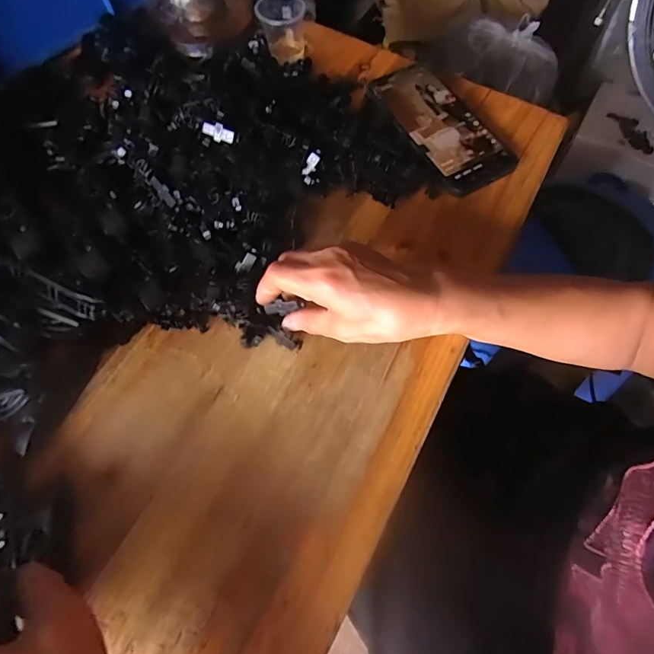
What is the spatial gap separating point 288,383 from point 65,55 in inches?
17.41

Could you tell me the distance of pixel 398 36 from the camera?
798mm

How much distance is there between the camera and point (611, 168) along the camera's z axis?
70.5 centimetres

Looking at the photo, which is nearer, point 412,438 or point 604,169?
point 412,438

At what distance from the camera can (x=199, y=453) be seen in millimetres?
326

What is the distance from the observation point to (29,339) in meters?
0.351

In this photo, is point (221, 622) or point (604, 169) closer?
point (221, 622)

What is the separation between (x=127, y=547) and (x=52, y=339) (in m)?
0.152

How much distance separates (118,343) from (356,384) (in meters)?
0.181

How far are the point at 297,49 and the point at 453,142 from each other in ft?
0.761

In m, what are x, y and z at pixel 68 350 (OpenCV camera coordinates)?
(-0.180, 0.014, 0.352)

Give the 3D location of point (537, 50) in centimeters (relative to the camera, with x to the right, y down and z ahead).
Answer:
(35.8, -47.1, 67.1)

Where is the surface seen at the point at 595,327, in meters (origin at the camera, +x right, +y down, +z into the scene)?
(0.201, 0.000, 0.307)

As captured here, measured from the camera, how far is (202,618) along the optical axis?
28.8cm

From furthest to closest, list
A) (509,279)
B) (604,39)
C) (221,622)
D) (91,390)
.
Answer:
(604,39) > (91,390) > (509,279) > (221,622)

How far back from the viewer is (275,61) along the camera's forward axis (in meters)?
0.479

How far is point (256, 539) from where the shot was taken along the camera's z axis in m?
0.300

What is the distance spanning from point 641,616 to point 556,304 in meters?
0.181

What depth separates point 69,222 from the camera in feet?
1.220

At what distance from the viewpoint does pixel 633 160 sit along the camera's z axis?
67.9 cm

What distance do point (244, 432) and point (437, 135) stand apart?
1.032 feet

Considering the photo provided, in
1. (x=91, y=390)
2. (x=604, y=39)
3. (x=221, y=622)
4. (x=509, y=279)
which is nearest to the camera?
(x=221, y=622)

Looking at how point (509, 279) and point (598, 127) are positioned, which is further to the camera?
point (598, 127)
